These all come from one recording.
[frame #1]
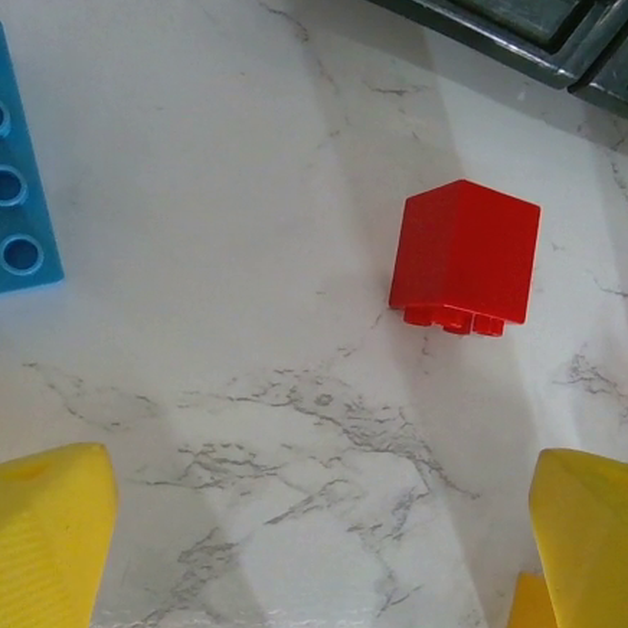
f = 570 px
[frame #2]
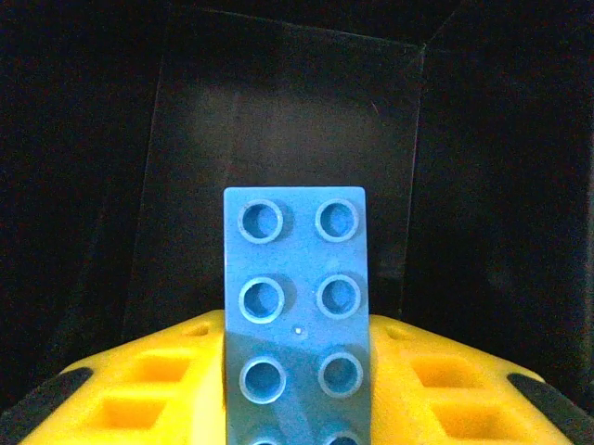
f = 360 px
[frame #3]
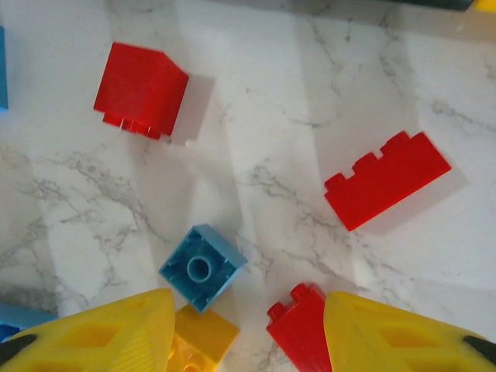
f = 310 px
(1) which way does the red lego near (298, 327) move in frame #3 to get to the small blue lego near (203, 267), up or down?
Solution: Up
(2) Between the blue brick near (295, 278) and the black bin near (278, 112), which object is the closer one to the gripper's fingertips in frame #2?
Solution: The blue brick
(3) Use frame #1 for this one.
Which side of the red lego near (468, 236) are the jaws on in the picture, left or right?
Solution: Left
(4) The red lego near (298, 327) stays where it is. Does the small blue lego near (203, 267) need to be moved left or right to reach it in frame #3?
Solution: Right
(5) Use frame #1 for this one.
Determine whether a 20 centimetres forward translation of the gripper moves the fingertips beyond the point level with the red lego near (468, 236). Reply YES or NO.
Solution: YES
